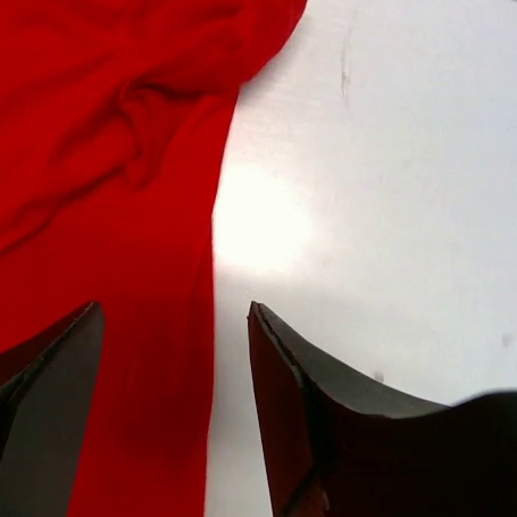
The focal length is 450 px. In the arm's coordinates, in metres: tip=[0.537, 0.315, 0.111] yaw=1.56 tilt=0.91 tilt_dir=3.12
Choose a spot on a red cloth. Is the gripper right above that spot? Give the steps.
Red cloth: pixel (27, 135)
Where the gripper would land: (179, 301)
Error right in the picture ≈ -0.077 m
Error up in the picture ≈ 0.083 m
Picture right, in the arm's axes = (cos(yaw), sin(yaw)) = (cos(1.56), sin(1.56)) = (0.011, 1.000)
Picture up, in the arm's axes = (-sin(yaw), cos(yaw)) = (-1.000, 0.011)
Move = error right · picture right + error up · picture up = -0.077 · (0.011, 1.000) + 0.083 · (-1.000, 0.011) = (-0.084, -0.076) m
Goal = tip + move = (0.537, 0.315) + (-0.084, -0.076) = (0.453, 0.239) m
Distance to move = √((-0.084)² + (-0.076)²) = 0.113 m
Lined up (within 0.02 m)? 0.113 ≥ 0.02, so no
